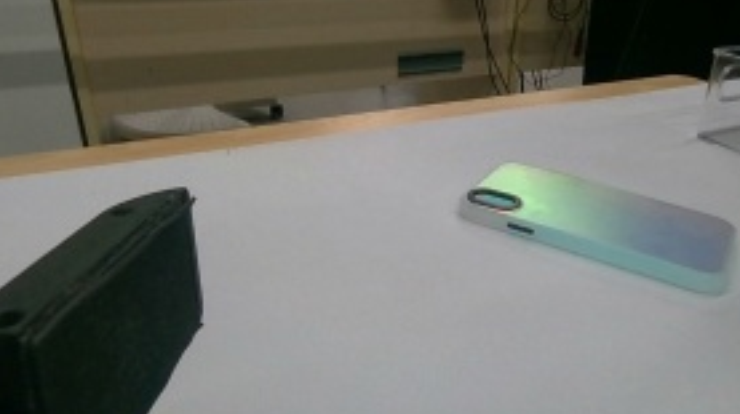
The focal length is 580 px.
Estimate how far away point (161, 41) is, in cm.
133.3
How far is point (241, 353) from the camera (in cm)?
23.1
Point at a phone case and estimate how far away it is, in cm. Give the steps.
Location: (658, 239)
Edges: (479, 183), (724, 260)
Size in pixels = √((724 - 479)² + (260 - 183)²) = 257 px
Physical size ≈ 13.9 cm
Distance from the camera = focal length × physical size / size in pixels = 580 × 13.9 / 257 = 31.4 cm
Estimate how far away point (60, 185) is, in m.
0.36
